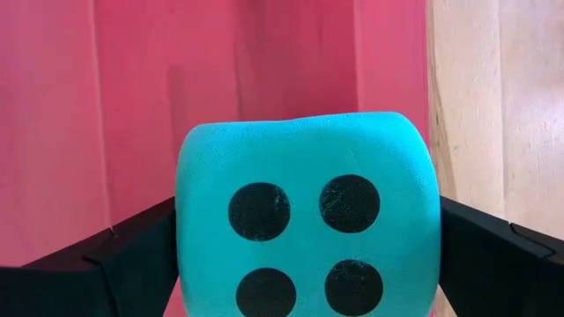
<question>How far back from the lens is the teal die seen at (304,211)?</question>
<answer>77 mm</answer>
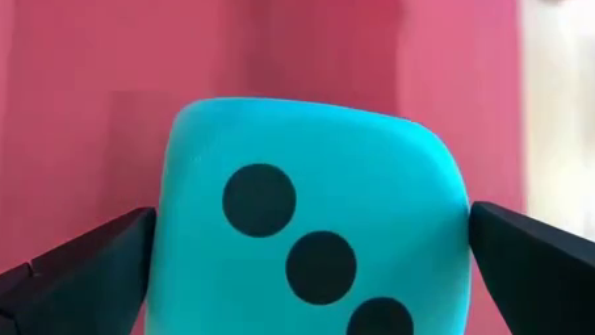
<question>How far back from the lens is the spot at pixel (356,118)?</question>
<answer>101 mm</answer>
